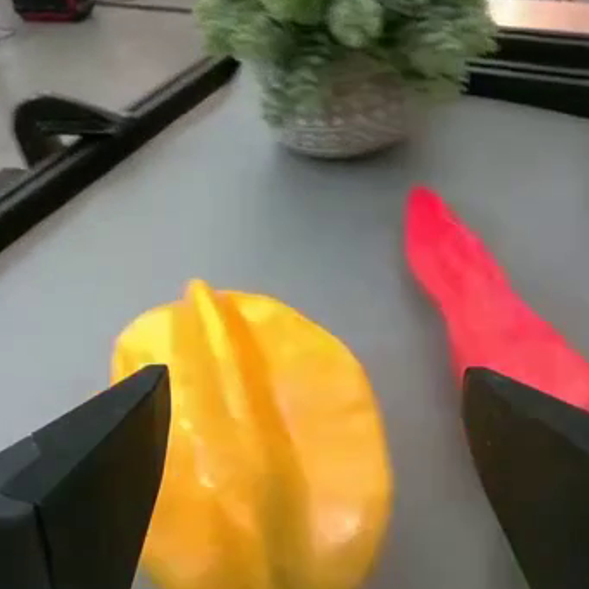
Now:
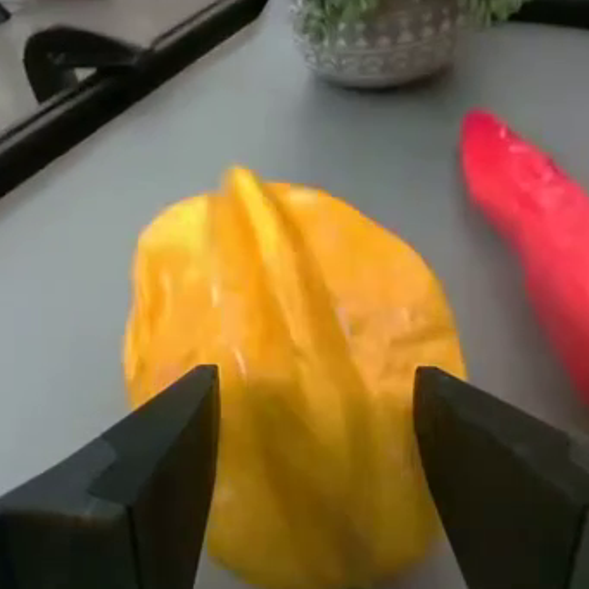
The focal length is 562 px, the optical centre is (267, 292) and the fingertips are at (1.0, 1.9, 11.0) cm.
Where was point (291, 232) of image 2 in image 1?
[239, 339]
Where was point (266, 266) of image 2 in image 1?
[217, 370]
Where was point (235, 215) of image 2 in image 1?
[195, 325]
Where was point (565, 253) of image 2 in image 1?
[477, 334]
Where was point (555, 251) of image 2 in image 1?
[469, 331]
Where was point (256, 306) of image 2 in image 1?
[209, 406]
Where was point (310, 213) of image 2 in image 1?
[257, 320]
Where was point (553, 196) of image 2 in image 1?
[475, 278]
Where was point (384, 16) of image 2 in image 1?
[338, 100]
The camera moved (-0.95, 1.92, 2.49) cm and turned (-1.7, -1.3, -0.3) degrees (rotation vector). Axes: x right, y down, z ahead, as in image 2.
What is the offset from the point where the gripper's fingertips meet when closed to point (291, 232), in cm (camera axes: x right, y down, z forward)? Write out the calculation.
Same point in image 1: (239, 339)
Lens distortion: small
Without the rotation = (239, 339) rotated by (1.7, 1.3, 0.3) degrees = (252, 322)
Parallax in y = 322 − 232 = 90 px
Pixels from centre = 322 − 292 = 30 px
Depth = (focal length × move down − pixels from centre × move ahead) / parallax = (562 × 1.92 − 30 × 2.49) / 90 = (1079.04 − 74.7) / 90 = 1004.34 / 90 = 11.2 cm
Right of the camera = (x − centre x) × depth / focal length = (291 − 267) × 11.2 / 562 = 0.5 cm
Down from the camera = (y − centre y) × depth / focal length = (232 − 292) × 11.2 / 562 = -1.2 cm
From the fingertips = (right, down, depth) − fingertips = (0.5, -1.2, 11.2) − (1.0, 1.9, 11.0) = (-0.5, -3.1, 0.2) cm
Between the fingers? no
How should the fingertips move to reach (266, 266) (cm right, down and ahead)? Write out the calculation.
Same point in image 1: (217, 370)
Lens distortion: small
Without the rotation = (217, 370) rotated by (1.7, 1.3, 0.3) degrees = (230, 353)
Parallax in y = 353 − 266 = 87 px
Pixels from centre = 353 − 292 = 61 px
Depth = (focal length × move down − pixels from centre × move ahead) / parallax = (562 × 1.92 − 61 × 2.49) / 87 = (1079.04 − 151.89) / 87 = 927.15 / 87 = 10.7 cm
Right of the camera = (x − centre x) × depth / focal length = (266 − 267) × 10.7 / 562 = 0.0 cm
Down from the camera = (y − centre y) × depth / focal length = (266 − 292) × 10.7 / 562 = -0.5 cm
From the fingertips = (right, down, depth) − fingertips = (0.0, -0.5, 10.7) − (1.0, 1.9, 11.0) = (-1.0, -2.4, -0.3) cm
Between the fingers? no
